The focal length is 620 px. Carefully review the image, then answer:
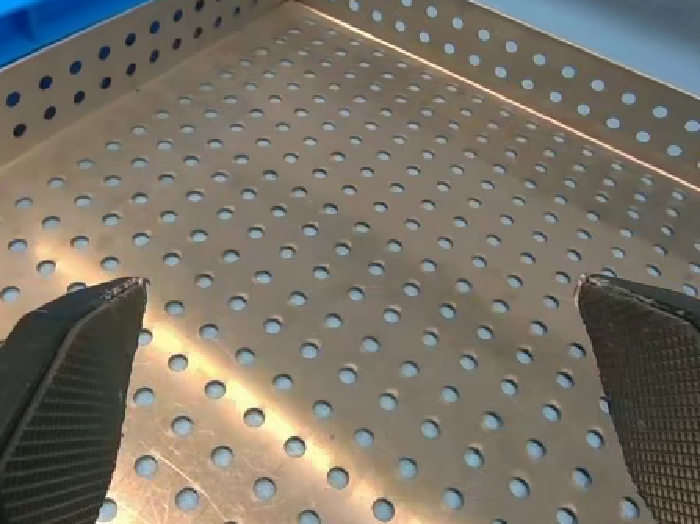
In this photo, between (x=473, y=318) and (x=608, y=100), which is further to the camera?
(x=608, y=100)

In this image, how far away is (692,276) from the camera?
29.2 centimetres

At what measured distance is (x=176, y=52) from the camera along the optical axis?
31.2 cm

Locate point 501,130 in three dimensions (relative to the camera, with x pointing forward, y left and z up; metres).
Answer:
(0.334, -0.080, 0.070)

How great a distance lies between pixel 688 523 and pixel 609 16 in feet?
1.49

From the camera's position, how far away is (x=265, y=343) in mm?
222

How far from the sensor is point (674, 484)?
0.08 m

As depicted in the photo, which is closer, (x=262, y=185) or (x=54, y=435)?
(x=54, y=435)

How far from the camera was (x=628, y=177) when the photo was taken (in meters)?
0.33

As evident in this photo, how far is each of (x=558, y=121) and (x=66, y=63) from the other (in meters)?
0.26

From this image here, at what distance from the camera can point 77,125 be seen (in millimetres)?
271

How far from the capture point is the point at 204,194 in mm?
262

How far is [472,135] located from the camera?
12.86 inches

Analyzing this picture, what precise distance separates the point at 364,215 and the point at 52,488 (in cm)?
21.7

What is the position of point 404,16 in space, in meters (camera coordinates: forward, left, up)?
(0.370, -0.033, 0.149)

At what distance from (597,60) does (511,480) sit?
235 millimetres

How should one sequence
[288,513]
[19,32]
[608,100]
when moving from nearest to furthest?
[288,513], [19,32], [608,100]

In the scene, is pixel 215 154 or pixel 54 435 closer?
pixel 54 435

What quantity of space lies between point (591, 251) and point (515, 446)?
0.11 metres

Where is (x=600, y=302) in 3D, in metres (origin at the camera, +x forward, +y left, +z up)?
(0.101, -0.039, -0.006)

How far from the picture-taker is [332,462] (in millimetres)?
201

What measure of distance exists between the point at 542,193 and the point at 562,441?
0.421 feet

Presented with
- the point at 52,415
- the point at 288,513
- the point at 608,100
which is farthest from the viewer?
the point at 608,100
